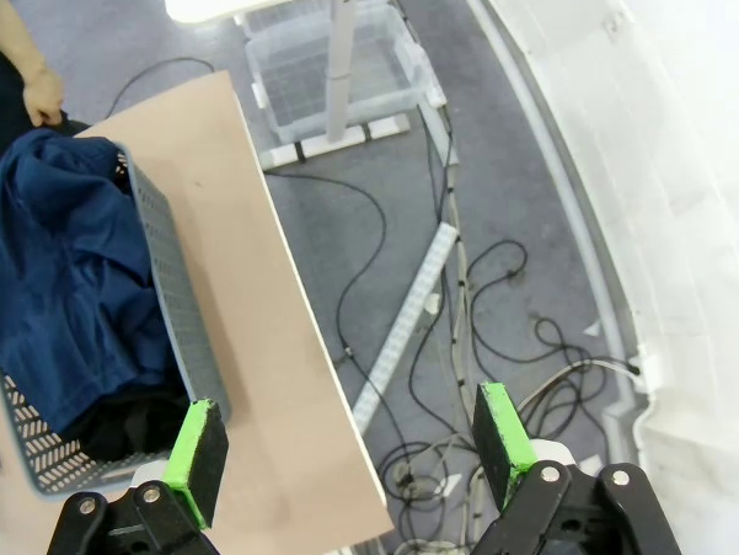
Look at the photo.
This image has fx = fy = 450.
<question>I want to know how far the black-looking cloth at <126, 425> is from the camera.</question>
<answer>37.5 centimeters</answer>
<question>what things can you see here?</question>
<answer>there's a basket of dark clothes on a table, a clear plastic bin, a power strip-like white bar, lots of cables on a grey floor, a white curtain-like sheet, part of a person's arm and two gripper fingers with green edges.</answer>
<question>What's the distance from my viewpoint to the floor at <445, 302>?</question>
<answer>138.3 centimeters</answer>
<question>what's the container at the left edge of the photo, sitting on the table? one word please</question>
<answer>basket</answer>
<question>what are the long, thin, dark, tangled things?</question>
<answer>they're cables lying on the floor.</answer>
